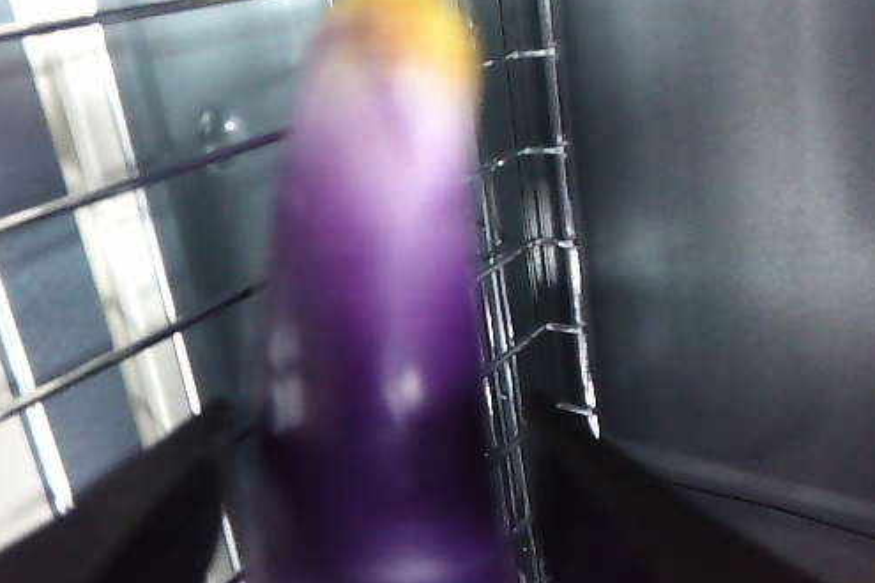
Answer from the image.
In the end effector's own frame, reaching the eggplant takes a move of 0 mm to the left, 9 mm down and 19 mm back.
